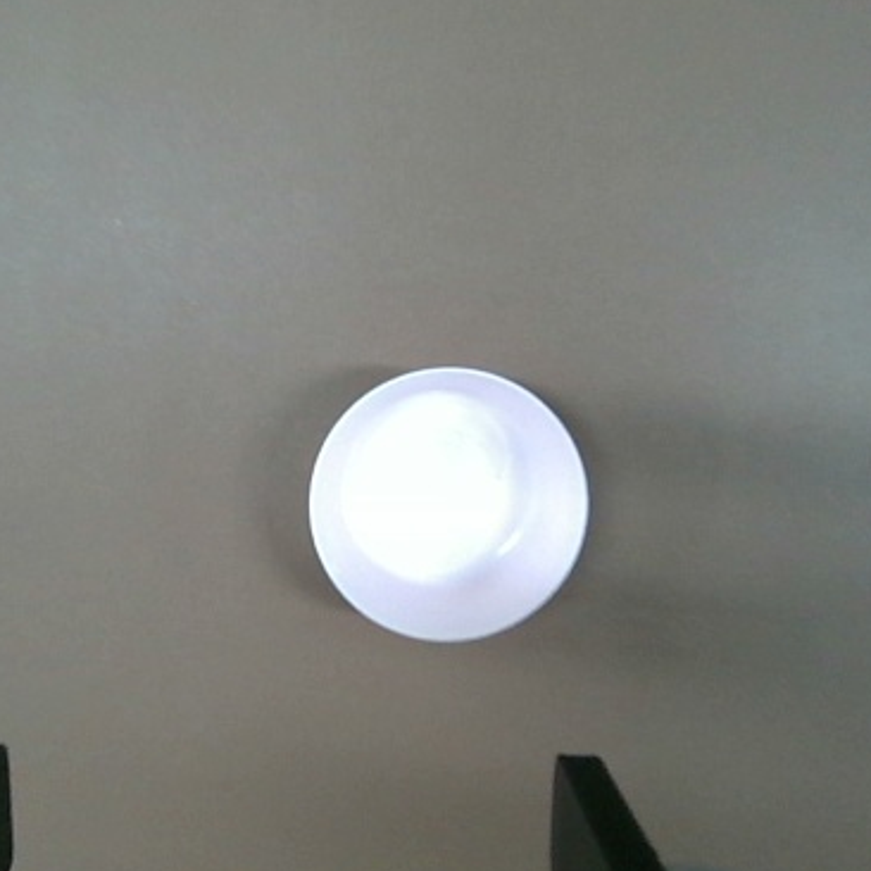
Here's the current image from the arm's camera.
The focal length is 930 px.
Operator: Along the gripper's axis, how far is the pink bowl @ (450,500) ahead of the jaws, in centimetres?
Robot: 27.3
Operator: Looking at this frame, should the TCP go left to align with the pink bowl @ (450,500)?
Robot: no
